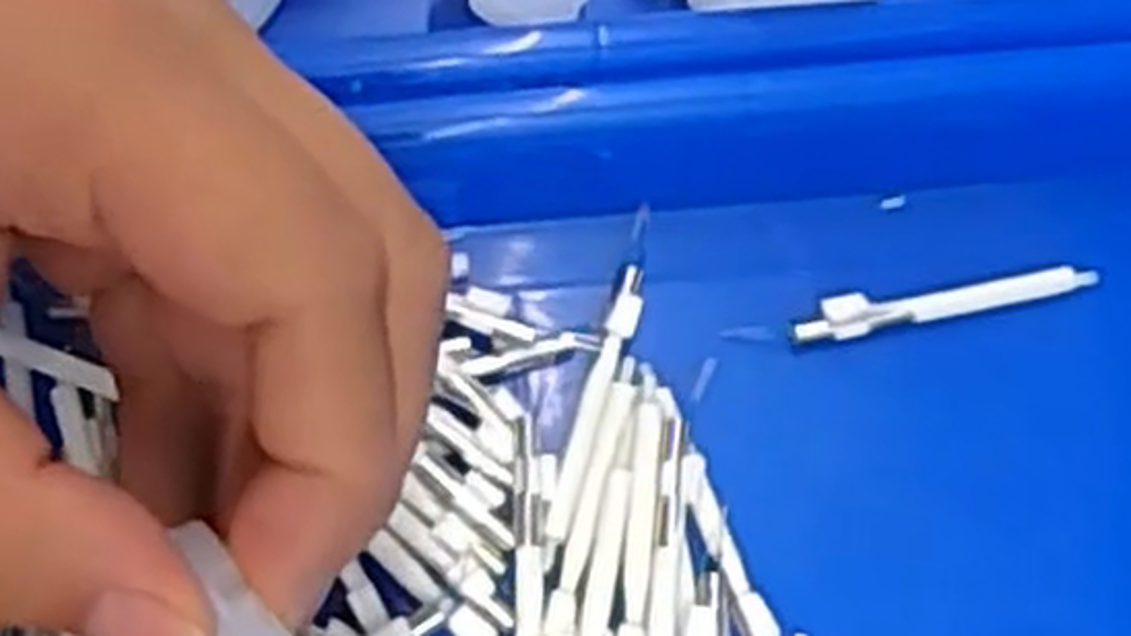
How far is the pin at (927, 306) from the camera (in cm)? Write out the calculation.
Endpoints: (791, 328), (1099, 275)
Actual size: about 6.0 cm
Apparent size = sqrt((1099 - 791)^2 + (328 - 275)^2) = 313 px
Focal length: about 1550 px
Depth = focal length * actual size / apparent size = 1550 * 6.0 / 313 = 29.7 cm
